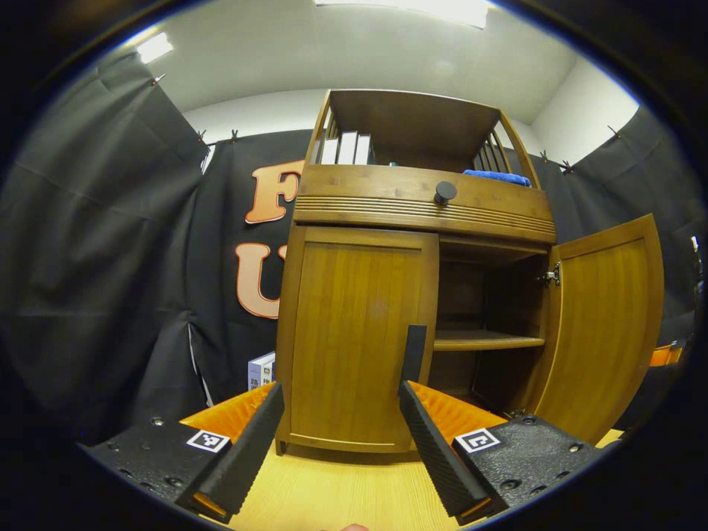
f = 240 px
range to pixel (301,372) = 38.3 cm
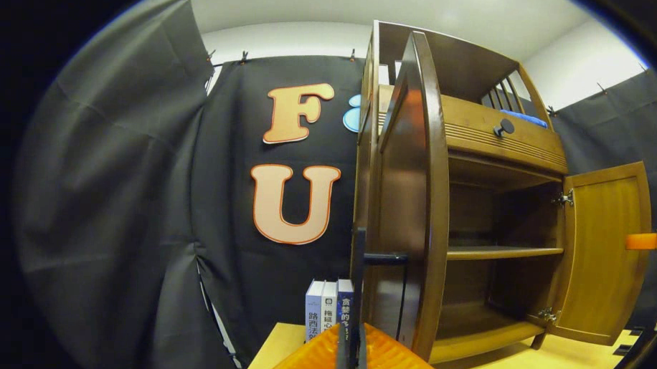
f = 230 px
range to pixel (363,58) = 96.3 cm
